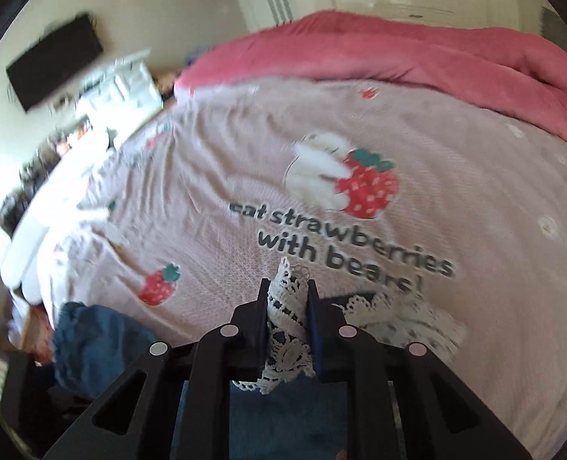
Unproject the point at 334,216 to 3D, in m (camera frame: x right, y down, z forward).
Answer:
(0.054, -0.014, 0.242)

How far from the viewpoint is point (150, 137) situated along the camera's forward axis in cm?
59.1

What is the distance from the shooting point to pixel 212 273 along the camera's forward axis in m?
0.246

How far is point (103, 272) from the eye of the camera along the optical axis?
0.302m

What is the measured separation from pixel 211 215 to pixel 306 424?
10.38 inches

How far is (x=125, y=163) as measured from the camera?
53.3 cm

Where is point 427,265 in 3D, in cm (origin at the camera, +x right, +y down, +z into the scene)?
(13.3, 3.3, 18.2)

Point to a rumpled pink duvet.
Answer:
(422, 57)

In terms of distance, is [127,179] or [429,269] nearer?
[429,269]

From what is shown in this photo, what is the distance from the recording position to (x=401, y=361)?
6.3 centimetres

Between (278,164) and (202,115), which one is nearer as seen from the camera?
(278,164)

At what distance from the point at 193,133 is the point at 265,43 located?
0.390 m

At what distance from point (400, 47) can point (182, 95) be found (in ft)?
2.468

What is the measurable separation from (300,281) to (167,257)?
239 millimetres

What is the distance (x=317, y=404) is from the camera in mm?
137

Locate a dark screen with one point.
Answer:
[52,64]

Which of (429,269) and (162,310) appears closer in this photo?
(429,269)

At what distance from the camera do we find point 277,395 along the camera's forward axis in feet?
0.482

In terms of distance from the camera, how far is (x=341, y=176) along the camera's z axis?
0.878 ft
